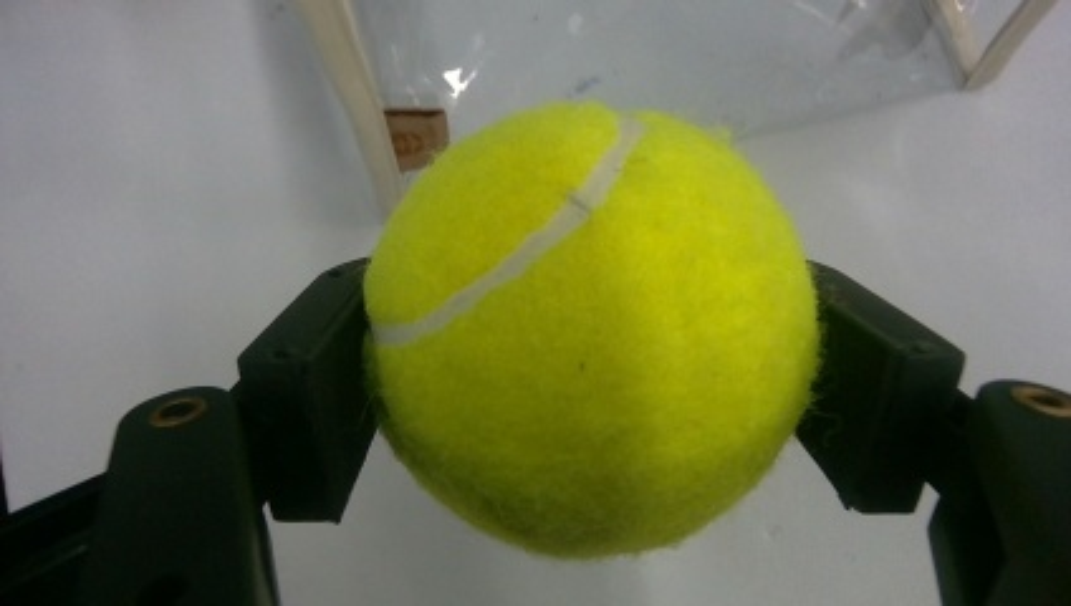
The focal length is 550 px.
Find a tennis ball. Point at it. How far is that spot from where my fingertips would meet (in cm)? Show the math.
Where the fingertips would meet: at (577, 345), depth ≈ 11.2 cm
Tennis ball: at (592, 357), depth ≈ 6.7 cm
Forward = object depth − fingertip depth = 6.7 − 11.2 = -4.5 cm
Right of the fingertips ≈ -0.2 cm
Down from the fingertips ≈ -0.2 cm
Distance = √(forward² + right² + down²) = √((-4.5)² + (-0.2)² + (-0.2)²) = 4.5 cm
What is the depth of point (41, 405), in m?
0.188
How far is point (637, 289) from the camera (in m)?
0.067
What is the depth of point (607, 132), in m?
0.073
